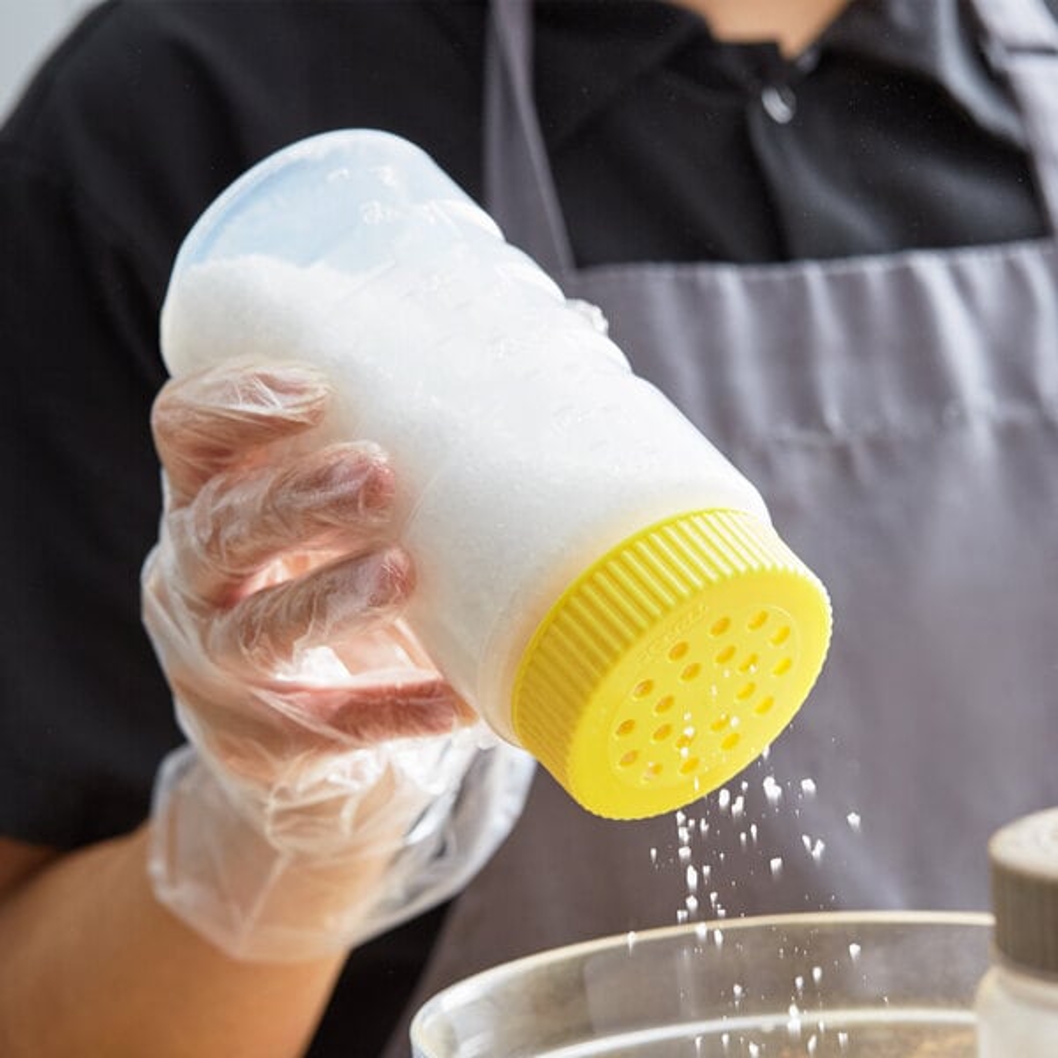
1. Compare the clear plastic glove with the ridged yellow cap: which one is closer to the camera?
the ridged yellow cap
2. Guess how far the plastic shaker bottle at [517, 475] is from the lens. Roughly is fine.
60 cm
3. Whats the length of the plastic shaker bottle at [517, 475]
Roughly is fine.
16 cm
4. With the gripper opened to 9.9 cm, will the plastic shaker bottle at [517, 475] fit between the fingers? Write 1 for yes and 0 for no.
1
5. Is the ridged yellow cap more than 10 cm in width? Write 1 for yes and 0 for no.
0
